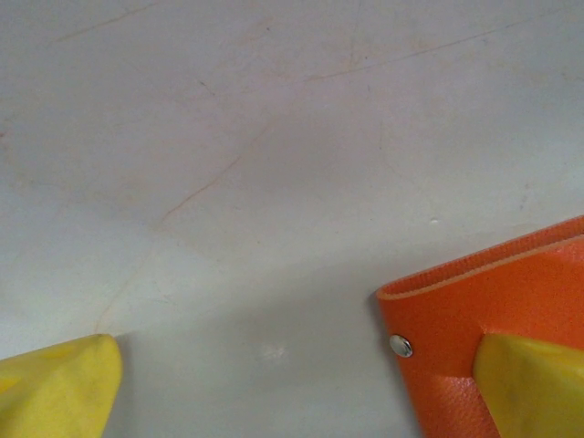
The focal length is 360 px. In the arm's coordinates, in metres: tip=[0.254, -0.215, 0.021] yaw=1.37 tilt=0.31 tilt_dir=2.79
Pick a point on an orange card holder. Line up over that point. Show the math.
Orange card holder: at (484, 302)
Spot straight below the gripper: (297, 340)
Offset right in the image ≈ 0.045 m
Offset up in the image ≈ 0.015 m
Image right, in the arm's axes = (cos(yaw), sin(yaw)) = (cos(1.37), sin(1.37)) = (0.199, 0.980)
Image up, in the arm's axes = (-sin(yaw), cos(yaw)) = (-0.980, 0.199)
Move = offset right × image right + offset up × image up = 0.045 × (0.199, 0.980) + 0.015 × (-0.980, 0.199) = (-0.006, 0.047) m
New position = tip + move = (0.254, -0.215) + (-0.006, 0.047) = (0.248, -0.168) m
Length of the move = √((-0.006)² + 0.047²) = 0.047 m
Lined up before the move (within 0.02 m)? 0.047 ≥ 0.02, so no
